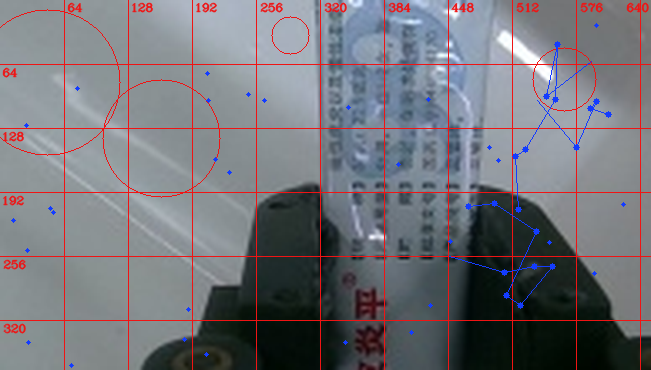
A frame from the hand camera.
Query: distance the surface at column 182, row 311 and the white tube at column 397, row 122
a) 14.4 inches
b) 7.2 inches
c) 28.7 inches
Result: b) 7.2 inches
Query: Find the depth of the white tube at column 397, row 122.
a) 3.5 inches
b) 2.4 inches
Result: a) 3.5 inches
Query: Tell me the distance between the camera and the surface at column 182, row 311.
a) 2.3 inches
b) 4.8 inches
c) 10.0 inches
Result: c) 10.0 inches
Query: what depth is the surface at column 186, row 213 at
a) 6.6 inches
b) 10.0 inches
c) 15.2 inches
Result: b) 10.0 inches
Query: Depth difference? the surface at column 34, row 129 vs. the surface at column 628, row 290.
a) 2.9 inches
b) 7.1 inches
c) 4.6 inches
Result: c) 4.6 inches
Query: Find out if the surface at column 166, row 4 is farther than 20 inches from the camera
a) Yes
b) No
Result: b) No
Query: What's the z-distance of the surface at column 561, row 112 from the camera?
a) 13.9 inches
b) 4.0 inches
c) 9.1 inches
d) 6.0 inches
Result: c) 9.1 inches
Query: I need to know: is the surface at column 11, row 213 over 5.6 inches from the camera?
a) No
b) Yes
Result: b) Yes
